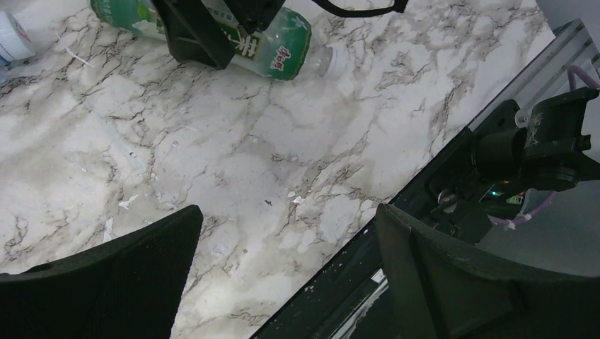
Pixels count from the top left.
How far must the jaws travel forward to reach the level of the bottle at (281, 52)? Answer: ~17.5cm
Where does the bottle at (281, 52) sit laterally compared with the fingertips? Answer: left: 1.0cm
